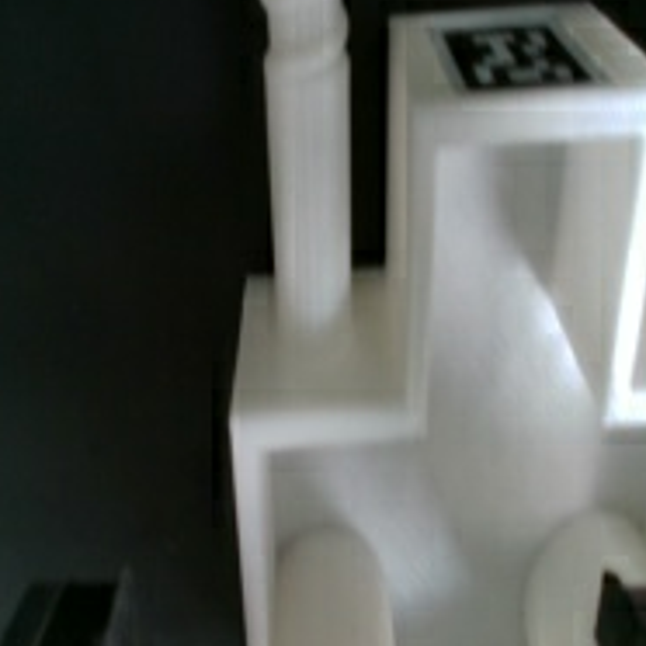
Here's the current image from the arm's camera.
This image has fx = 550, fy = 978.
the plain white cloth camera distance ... No plain white cloth visible
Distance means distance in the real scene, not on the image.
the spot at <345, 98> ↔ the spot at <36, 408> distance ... 0.086 m
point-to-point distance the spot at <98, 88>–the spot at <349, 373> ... 0.058 m
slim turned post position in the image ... <307, 102>
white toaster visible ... NO
